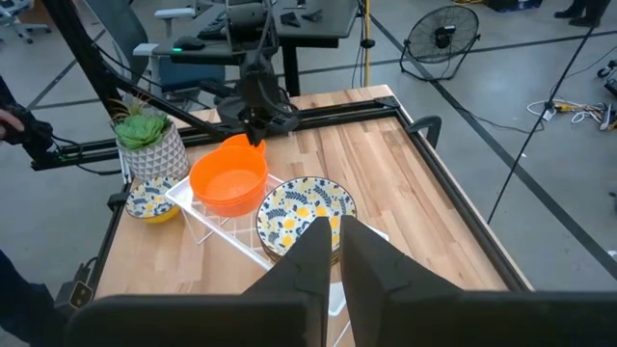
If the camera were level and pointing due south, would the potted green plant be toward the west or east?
East

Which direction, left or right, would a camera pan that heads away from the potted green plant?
Right

